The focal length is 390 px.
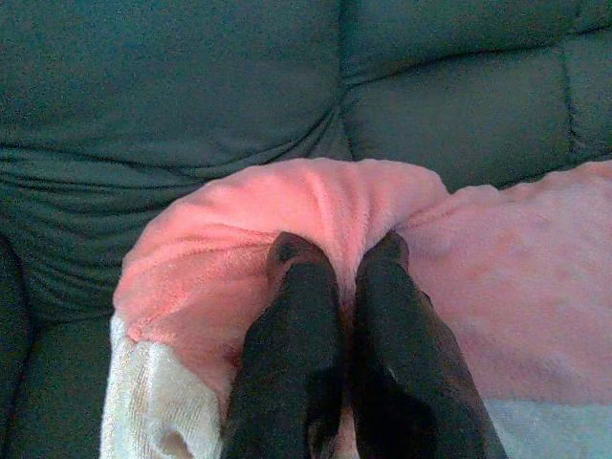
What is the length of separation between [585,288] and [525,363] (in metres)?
0.04

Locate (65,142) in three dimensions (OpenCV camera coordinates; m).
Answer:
(-0.252, -0.090, 0.395)

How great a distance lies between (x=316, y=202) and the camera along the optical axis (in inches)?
4.00

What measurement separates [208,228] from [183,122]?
1.180 ft

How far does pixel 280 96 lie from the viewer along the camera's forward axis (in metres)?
0.49

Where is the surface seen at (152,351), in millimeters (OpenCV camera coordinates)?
(-34, 26, 83)

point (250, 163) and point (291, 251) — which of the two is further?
point (250, 163)

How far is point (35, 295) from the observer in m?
0.45

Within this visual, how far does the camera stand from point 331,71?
547mm

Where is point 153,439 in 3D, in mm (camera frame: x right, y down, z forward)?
(-27, 37, 67)

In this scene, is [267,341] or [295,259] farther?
[295,259]

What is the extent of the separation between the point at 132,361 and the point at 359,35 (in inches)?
22.57

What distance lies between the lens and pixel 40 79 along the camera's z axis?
0.37 m

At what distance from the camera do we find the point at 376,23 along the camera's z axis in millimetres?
550

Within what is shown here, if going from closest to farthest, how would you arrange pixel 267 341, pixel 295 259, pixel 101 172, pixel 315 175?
pixel 267 341, pixel 295 259, pixel 315 175, pixel 101 172

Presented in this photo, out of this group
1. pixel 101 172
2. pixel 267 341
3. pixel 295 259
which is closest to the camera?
pixel 267 341

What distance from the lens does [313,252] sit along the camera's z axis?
0.09 metres

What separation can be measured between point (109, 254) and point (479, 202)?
43.1cm

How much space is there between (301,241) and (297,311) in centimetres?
3.3

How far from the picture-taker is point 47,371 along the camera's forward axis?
41.9cm

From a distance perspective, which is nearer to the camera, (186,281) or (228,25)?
(186,281)

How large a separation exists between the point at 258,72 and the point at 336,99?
6.06 inches

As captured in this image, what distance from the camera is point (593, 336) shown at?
93 millimetres
